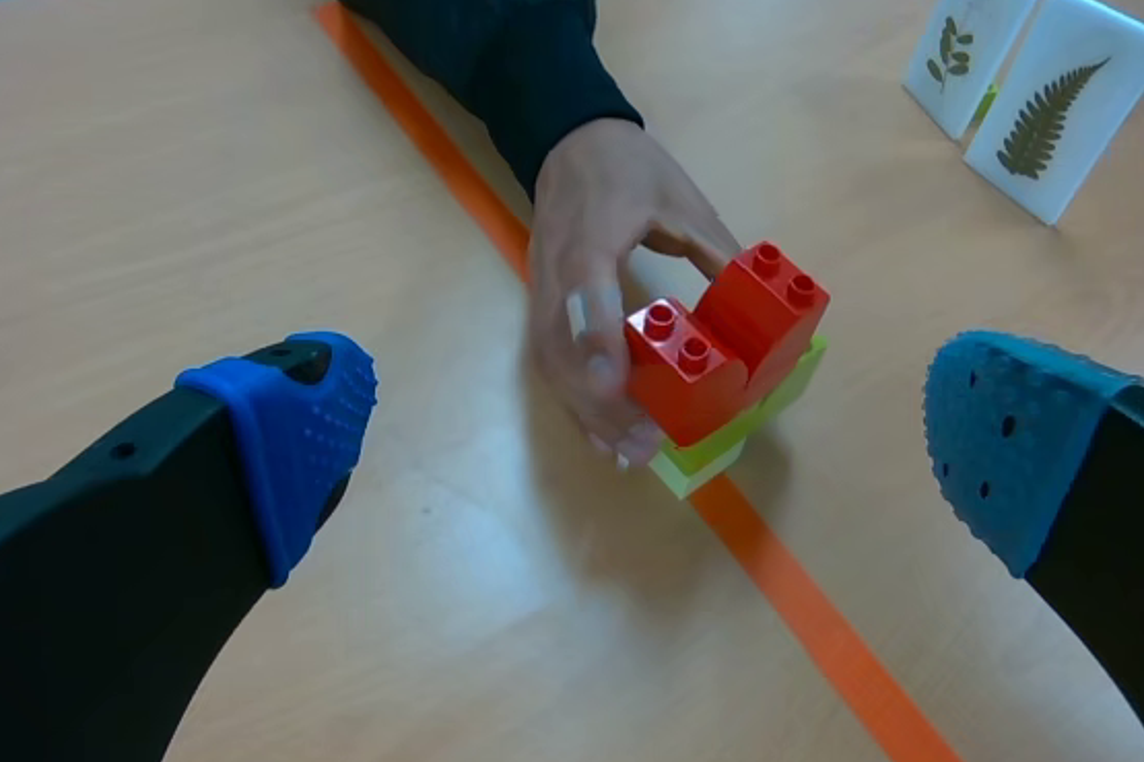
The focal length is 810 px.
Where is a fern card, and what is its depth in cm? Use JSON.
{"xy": [1052, 104], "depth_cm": 41.6}
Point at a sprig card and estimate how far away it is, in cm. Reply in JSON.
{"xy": [955, 36], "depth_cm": 47.2}
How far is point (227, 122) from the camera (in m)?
0.43
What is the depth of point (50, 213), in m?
0.38
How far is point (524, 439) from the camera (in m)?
0.33
